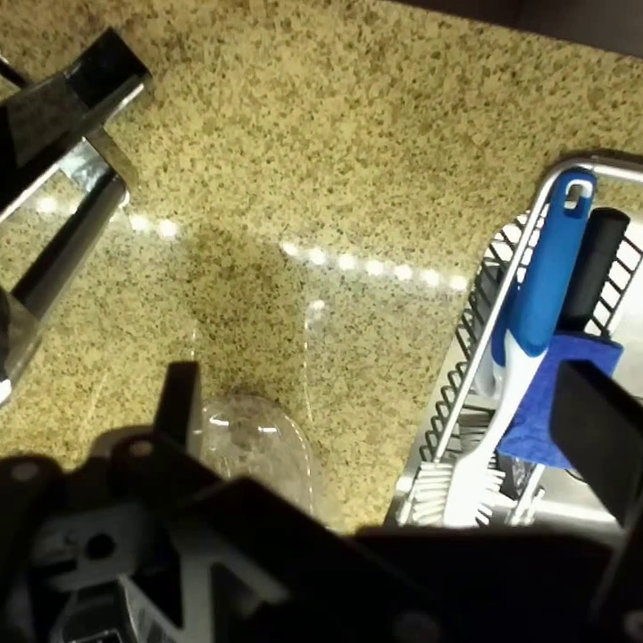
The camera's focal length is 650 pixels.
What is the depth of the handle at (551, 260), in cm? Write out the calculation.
Real span ≈ 12.0 cm
Edges: (522, 349), (582, 170)
Span in pixels = √((582 − 522)² + (349 − 170)²) = 189 px
Distance from the camera = focal length × real span ÷ span in pixels = 650 × 12.0 ÷ 189 = 41.3 cm
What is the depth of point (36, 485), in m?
0.102
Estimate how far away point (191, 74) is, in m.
0.393
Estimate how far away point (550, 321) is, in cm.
43.6
